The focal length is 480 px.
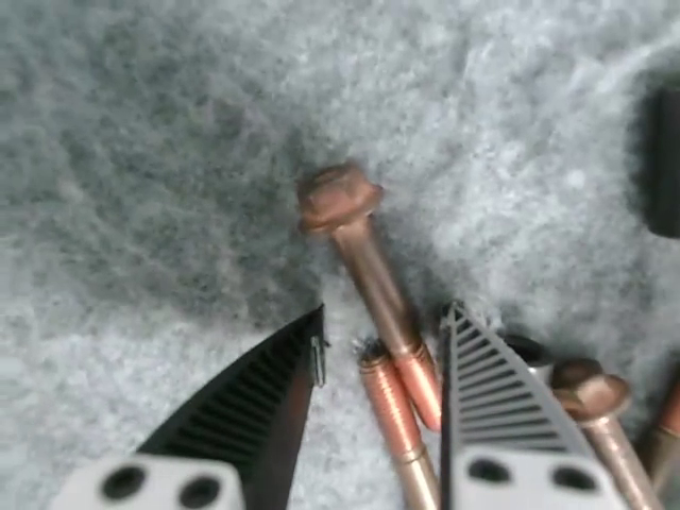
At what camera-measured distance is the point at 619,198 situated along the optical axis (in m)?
0.117

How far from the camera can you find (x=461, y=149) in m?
0.111

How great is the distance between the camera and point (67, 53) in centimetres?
10.1

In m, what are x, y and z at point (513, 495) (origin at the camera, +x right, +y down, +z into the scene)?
(0.024, 0.033, 0.065)

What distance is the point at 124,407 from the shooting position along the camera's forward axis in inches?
4.79

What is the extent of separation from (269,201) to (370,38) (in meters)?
0.042

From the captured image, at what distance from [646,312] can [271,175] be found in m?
0.102

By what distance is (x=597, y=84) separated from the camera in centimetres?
11.0

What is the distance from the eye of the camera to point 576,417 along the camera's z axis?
4.65 inches

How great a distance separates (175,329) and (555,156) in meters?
0.100

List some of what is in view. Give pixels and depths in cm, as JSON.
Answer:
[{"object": "hex-head bolt", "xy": [367, 270], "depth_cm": 10.7}]

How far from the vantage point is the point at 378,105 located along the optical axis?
108 mm

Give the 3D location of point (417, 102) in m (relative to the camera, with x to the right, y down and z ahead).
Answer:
(0.017, -0.034, 0.108)

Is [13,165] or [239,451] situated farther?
[13,165]

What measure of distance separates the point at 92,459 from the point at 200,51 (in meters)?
0.105

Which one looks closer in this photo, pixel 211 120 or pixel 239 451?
pixel 239 451

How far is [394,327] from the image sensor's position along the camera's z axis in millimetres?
112
